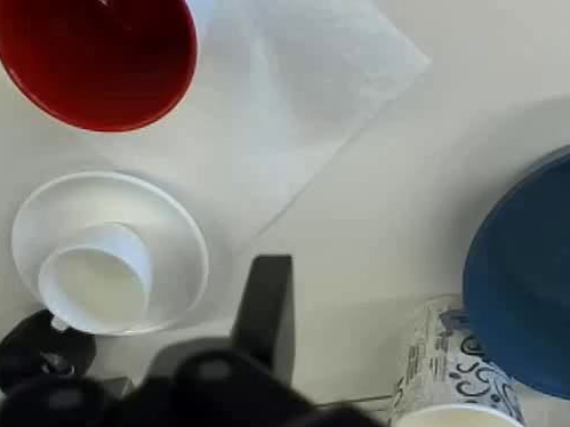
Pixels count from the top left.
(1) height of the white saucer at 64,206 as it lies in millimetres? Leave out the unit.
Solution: 23
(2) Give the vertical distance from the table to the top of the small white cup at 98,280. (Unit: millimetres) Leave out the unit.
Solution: 55
